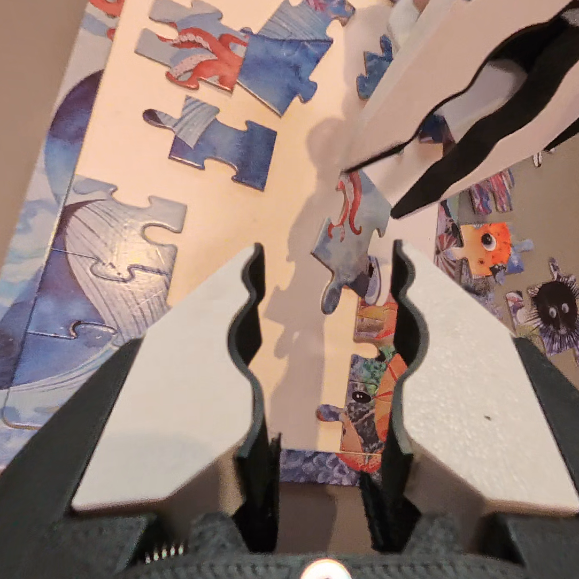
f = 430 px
Looking through the camera, point x=542, y=340 is about 0.265 metres away.
Between point x=127, y=328 and point x=440, y=462, the one that lies farther from the camera is point x=127, y=328.
Out of point x=110, y=151 and point x=331, y=168, the one further from the camera is point x=331, y=168.
